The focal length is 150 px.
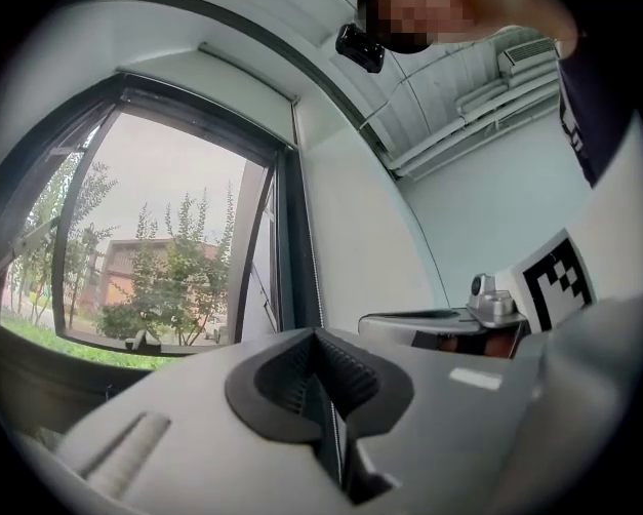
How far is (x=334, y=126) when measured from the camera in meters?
0.44

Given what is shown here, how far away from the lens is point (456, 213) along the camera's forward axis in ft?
4.45

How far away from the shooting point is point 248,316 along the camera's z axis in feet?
1.59

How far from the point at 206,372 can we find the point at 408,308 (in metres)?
0.26

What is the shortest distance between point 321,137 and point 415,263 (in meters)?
0.54

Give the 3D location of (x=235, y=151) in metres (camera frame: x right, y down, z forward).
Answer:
(-0.325, -0.404, 0.469)

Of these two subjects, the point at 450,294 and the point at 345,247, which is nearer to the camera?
the point at 345,247

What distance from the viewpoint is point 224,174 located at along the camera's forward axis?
45.3cm

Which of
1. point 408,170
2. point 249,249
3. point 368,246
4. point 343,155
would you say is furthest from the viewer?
point 408,170

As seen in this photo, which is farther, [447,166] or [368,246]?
[447,166]

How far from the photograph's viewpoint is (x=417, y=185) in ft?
5.56

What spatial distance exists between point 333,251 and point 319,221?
0.349 feet

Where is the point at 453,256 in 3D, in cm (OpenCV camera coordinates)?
(137.4, -0.1, 133.1)

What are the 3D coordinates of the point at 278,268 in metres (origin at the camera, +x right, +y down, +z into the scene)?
(-0.103, 0.026, 0.361)

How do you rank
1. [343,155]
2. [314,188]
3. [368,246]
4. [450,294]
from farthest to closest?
[450,294]
[314,188]
[343,155]
[368,246]

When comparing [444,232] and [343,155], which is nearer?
[343,155]

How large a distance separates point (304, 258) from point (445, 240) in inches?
68.51

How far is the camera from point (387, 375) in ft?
0.18

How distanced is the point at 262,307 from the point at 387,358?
0.43 meters

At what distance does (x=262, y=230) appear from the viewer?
546 millimetres

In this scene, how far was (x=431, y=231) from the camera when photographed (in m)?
1.54

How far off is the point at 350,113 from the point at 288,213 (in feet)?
4.96

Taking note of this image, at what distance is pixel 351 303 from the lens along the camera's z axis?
30.4cm
